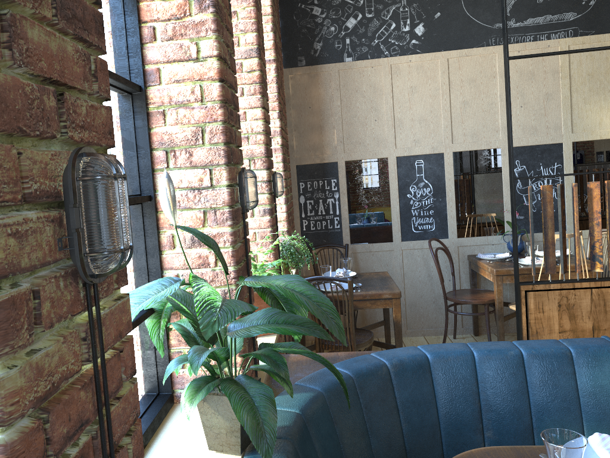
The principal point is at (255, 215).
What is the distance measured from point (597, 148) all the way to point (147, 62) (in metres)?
4.33

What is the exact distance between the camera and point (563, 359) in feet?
6.28

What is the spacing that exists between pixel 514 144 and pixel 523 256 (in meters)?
0.98

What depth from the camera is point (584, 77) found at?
446 centimetres

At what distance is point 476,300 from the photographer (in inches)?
163

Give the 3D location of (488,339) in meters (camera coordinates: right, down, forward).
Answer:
(1.84, 0.98, 4.15)

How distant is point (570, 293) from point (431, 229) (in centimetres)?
182

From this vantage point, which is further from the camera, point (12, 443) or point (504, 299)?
point (504, 299)

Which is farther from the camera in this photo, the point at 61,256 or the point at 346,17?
the point at 346,17

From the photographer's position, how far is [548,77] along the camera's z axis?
4499 millimetres

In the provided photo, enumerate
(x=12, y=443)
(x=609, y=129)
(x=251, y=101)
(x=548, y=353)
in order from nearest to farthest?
(x=12, y=443) < (x=548, y=353) < (x=251, y=101) < (x=609, y=129)

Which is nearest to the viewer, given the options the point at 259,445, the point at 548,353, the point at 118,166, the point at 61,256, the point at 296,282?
the point at 61,256

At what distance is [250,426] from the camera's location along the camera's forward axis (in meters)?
1.18

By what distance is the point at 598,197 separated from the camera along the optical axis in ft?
9.44

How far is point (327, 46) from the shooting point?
4.73 m

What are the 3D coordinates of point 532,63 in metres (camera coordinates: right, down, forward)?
(2.38, -1.30, 4.51)

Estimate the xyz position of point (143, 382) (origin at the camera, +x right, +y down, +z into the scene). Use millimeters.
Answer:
(-336, 503, 1580)

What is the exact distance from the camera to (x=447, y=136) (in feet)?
15.2

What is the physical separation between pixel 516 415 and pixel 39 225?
6.35 feet

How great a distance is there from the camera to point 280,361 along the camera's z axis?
125 cm

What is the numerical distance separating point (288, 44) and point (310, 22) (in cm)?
27

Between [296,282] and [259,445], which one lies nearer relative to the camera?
[259,445]

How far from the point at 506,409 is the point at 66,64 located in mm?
1935
